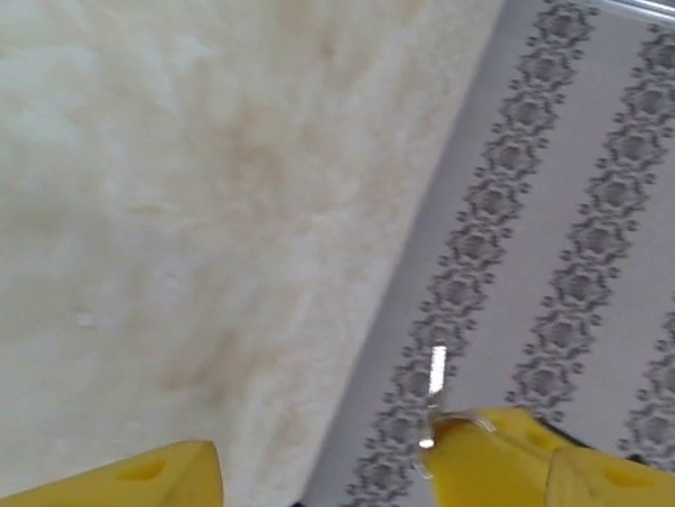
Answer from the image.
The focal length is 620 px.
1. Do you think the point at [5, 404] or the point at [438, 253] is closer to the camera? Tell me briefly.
That's the point at [5, 404].
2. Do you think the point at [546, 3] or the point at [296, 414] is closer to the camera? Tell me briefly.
That's the point at [296, 414].
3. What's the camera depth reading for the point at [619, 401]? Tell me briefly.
The camera is 67.6 centimeters from the point at [619, 401].
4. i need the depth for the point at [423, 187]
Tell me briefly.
Estimated at 67.8 centimeters.
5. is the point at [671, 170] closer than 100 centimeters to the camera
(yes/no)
yes
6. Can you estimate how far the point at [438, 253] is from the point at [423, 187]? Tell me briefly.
Looks like 10.6 centimeters.
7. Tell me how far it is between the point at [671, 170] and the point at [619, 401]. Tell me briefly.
I'd say 27.6 centimeters.
